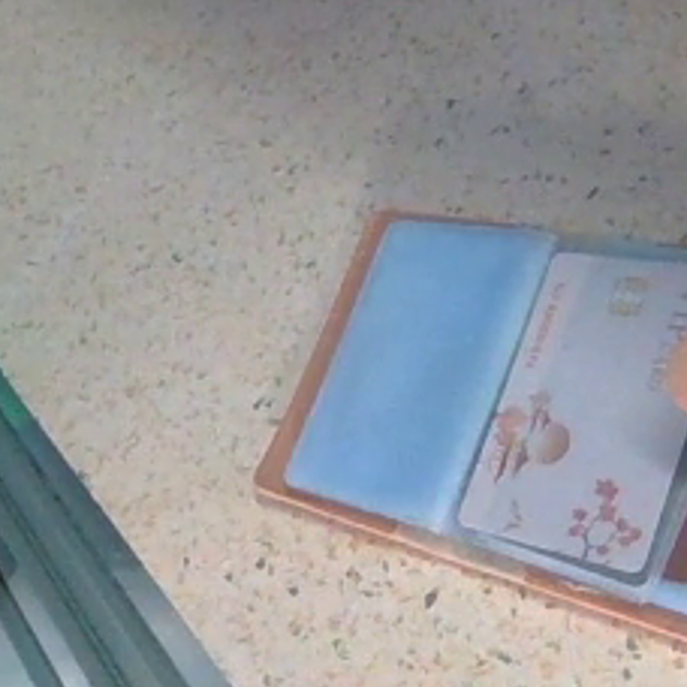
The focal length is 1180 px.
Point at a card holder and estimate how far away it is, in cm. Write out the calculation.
Location: (381, 432)
Opposite edges: (498, 576), (611, 242)
Size in the image = sqrt((611 - 498)^2 + (576 - 242)^2) = 353 px
Real size ≈ 10.3 cm
Depth = focal length * real size / size in the image = 1180 * 10.3 / 353 = 34.4 cm
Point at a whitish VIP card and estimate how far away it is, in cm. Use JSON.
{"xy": [574, 471], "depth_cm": 31.1}
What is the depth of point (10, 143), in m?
0.591
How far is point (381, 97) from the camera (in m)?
0.437
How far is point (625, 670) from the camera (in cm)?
29.1
